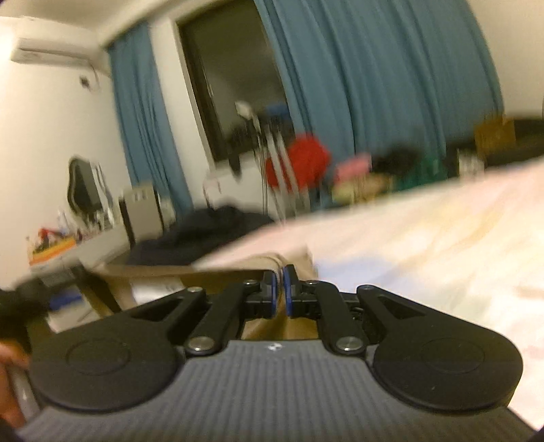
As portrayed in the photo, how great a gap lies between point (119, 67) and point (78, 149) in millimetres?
876

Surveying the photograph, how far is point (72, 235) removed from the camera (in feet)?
3.351

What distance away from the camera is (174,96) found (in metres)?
1.750

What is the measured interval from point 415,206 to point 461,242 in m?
0.203

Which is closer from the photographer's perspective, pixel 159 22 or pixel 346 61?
pixel 346 61

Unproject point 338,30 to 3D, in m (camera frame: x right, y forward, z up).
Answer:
(0.398, 1.290, 1.168)

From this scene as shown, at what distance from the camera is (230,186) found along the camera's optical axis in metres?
1.858

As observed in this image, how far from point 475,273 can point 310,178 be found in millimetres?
1072

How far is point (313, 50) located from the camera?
1.361 meters

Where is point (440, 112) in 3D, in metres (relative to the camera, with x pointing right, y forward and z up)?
(1.080, 1.328, 0.652)

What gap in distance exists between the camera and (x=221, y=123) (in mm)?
1856

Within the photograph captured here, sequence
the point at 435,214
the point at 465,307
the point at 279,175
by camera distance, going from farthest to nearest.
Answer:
the point at 279,175 → the point at 435,214 → the point at 465,307

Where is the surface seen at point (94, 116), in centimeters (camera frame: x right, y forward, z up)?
(-145.8, 152.2, 75.2)

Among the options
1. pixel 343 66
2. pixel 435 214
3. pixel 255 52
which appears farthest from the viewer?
pixel 255 52

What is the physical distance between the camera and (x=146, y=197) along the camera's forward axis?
1398 mm

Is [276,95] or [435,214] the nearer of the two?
[435,214]

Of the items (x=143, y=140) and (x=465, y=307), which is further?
(x=143, y=140)

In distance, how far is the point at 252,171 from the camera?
1.792m

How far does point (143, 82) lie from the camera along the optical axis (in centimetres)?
163.5

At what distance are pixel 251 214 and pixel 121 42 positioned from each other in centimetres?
220.1

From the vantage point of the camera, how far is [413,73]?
1.294m

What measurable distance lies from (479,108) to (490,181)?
4.272 ft

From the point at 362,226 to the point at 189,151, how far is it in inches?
64.67
